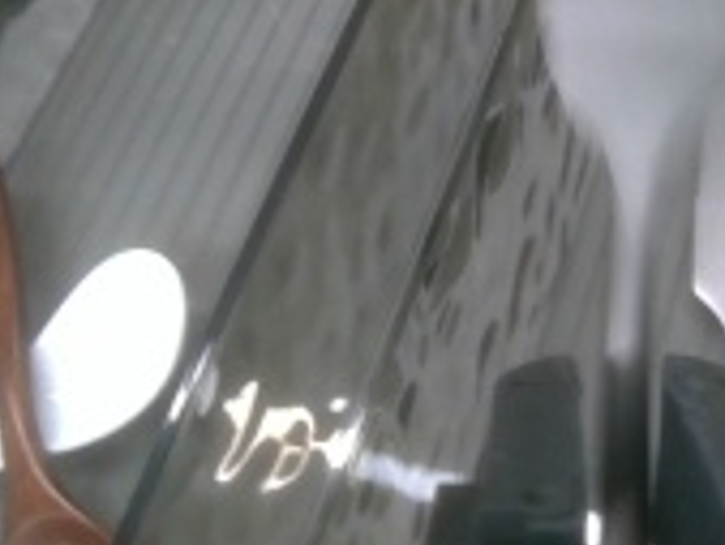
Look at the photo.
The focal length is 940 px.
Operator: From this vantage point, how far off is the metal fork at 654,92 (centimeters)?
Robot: 12.1 centimeters.
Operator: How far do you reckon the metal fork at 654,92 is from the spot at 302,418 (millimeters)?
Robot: 102 millimeters.
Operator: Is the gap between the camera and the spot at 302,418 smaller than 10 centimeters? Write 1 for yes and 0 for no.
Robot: 0
